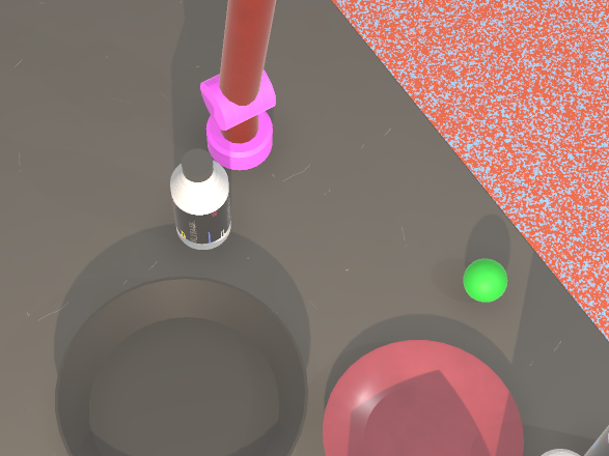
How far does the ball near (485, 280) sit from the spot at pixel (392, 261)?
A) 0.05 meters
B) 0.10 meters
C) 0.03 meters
B
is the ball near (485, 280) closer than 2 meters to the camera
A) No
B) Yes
B
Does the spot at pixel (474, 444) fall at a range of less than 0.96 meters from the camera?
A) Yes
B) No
B
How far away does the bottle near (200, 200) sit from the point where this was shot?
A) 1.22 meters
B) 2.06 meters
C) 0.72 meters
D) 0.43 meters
A
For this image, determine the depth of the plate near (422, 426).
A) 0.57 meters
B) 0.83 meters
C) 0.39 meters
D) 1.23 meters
D
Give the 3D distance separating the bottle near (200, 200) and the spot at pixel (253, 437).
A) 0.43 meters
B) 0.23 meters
B
